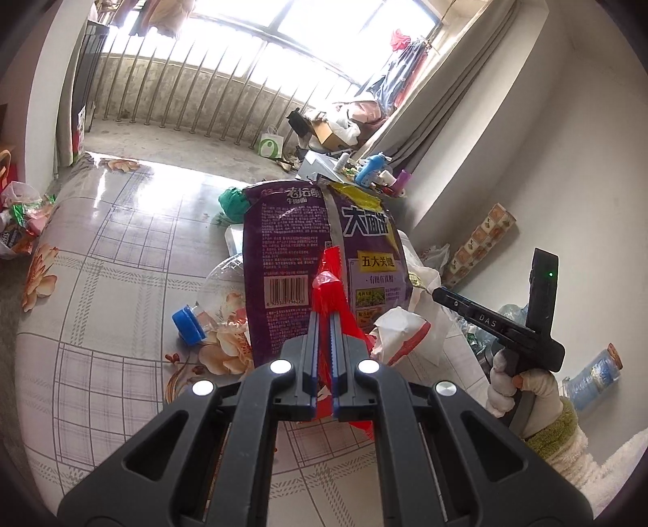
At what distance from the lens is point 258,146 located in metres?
2.087

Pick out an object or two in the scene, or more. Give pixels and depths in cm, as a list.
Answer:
- green bag (232, 203): 30.4 cm
- red plastic wrapper (329, 284): 11.7 cm
- tall purple snack bag (291, 260): 19.6 cm
- blue cap (188, 324): 16.9 cm

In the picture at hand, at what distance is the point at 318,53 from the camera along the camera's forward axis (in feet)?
5.718

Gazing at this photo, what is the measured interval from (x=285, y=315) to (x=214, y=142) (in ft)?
7.120

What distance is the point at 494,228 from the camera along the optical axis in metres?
1.387

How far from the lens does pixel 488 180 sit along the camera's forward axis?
145.5 centimetres

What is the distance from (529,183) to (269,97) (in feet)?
7.460

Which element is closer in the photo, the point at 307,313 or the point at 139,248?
the point at 307,313

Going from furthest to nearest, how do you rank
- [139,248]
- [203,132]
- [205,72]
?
[203,132]
[205,72]
[139,248]

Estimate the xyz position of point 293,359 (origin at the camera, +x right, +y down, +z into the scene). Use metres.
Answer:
(-0.011, 0.036, 0.083)

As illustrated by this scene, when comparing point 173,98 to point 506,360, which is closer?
point 506,360

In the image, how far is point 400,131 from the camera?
1.397m

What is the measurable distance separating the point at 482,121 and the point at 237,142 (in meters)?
2.004

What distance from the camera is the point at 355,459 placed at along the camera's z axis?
0.554 ft

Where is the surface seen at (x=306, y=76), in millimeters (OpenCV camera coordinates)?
(-174, -1648, 1818)

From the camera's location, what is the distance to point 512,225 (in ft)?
4.787

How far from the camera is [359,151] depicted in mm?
1577
